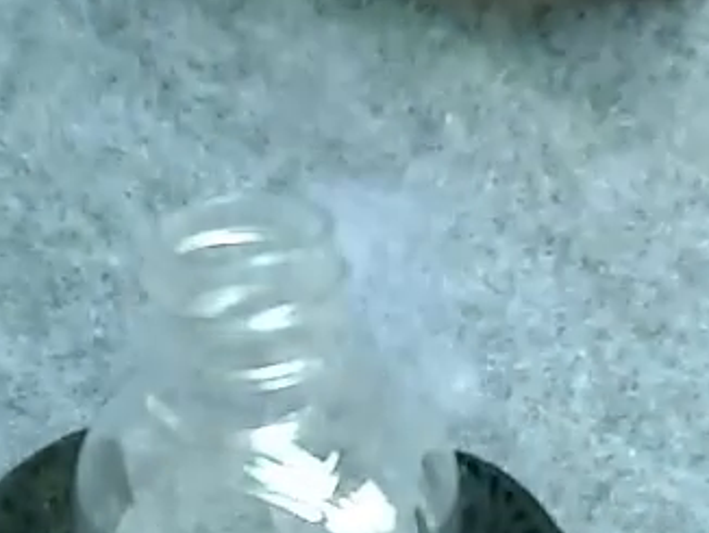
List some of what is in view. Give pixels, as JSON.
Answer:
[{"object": "open-necked clear bottle", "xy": [240, 283]}]

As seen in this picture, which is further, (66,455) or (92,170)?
(92,170)

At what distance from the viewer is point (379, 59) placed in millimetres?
160

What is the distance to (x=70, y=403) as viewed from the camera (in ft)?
0.53

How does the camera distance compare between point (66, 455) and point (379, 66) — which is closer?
point (66, 455)

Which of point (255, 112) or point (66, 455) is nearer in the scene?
point (66, 455)

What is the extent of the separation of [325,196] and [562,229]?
4.0cm

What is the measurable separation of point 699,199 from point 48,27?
0.11 metres

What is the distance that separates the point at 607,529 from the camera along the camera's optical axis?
174mm

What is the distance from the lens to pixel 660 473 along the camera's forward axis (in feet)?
0.57

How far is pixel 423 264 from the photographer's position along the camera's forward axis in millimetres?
165

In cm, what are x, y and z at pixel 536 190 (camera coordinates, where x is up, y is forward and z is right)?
(1.3, 16.5, 3.0)

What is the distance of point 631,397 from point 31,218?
10.5 cm

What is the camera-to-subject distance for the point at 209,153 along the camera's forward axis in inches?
6.25

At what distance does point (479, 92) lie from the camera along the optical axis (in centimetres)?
16.2

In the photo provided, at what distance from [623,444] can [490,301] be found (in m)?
0.04

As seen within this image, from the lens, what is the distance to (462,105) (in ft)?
0.53

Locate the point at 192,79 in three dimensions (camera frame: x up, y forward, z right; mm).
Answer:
(30, 157, -26)
